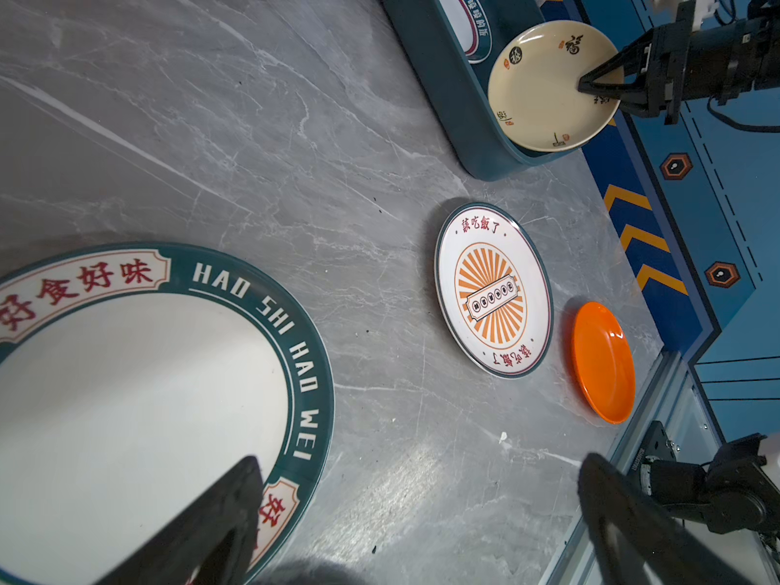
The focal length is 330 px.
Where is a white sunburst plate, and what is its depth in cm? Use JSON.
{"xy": [491, 279], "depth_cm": 36.8}
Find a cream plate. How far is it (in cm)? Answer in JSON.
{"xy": [549, 118], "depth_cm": 40.1}
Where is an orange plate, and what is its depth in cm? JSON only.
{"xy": [601, 354], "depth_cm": 46.5}
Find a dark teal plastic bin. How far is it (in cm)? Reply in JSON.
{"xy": [455, 82], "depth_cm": 34.0}
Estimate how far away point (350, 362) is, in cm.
25.2
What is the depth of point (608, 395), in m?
0.44
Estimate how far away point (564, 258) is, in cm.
48.3
